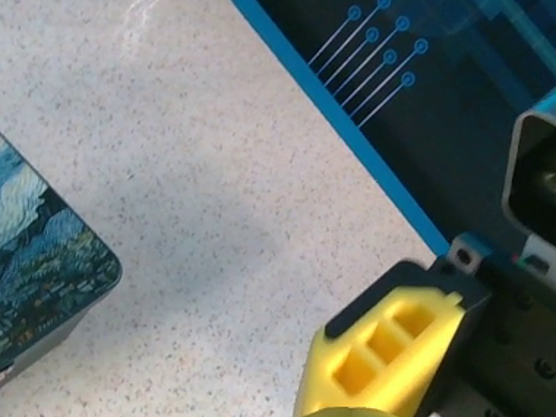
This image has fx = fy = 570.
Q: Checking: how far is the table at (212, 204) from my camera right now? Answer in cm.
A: 50.7 cm.
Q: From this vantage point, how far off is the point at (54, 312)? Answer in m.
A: 0.285 m.
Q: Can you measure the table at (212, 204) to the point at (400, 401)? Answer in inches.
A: 14.6 in.
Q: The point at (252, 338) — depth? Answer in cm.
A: 44.3 cm.
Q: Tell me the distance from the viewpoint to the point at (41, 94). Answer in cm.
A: 46.7 cm.
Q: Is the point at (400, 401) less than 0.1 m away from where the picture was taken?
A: Nope.
